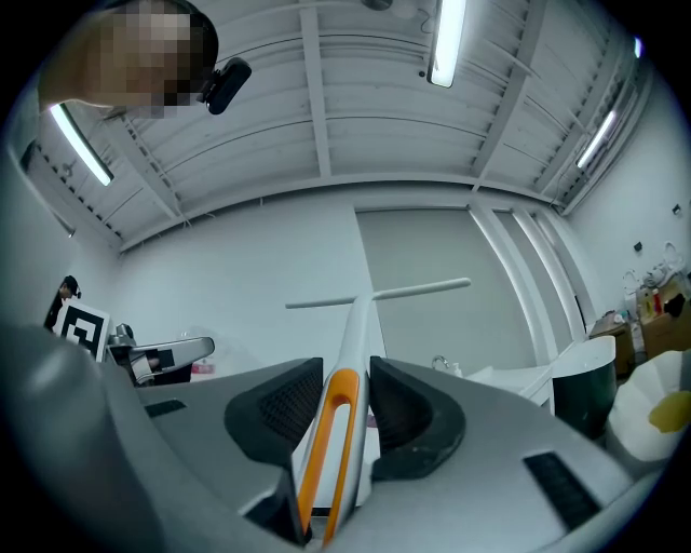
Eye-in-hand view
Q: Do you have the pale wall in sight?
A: Yes.
